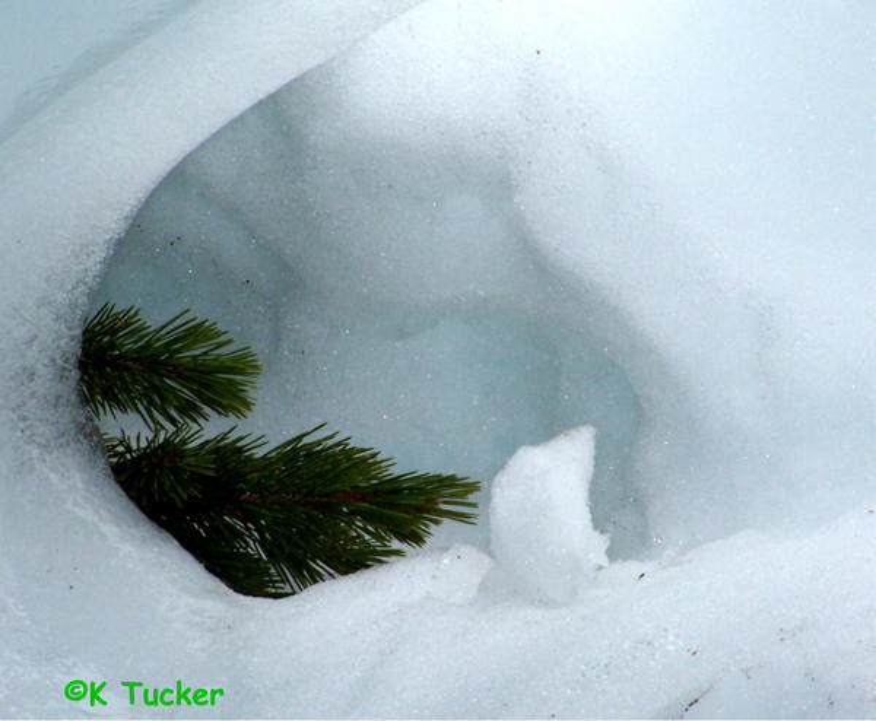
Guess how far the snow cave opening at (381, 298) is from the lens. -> about 43.3 inches
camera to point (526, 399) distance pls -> about 44.4 inches
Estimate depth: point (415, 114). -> about 37.9 inches
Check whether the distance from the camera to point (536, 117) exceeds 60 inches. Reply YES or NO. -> NO
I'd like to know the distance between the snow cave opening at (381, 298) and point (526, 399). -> about 5.7 inches
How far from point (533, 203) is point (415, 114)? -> about 4.0 inches
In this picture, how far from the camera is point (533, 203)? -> about 37.9 inches
